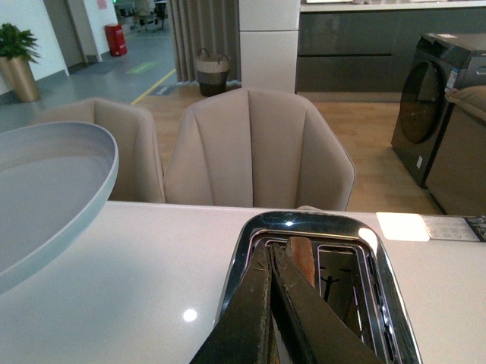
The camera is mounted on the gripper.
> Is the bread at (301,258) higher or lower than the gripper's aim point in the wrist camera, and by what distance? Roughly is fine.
4in down
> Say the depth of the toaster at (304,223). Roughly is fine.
about 13in
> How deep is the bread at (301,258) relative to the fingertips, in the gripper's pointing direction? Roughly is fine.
about 4in
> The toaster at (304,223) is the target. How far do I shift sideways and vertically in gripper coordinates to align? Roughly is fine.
2in right; 5in down
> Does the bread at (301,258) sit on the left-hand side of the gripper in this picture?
no
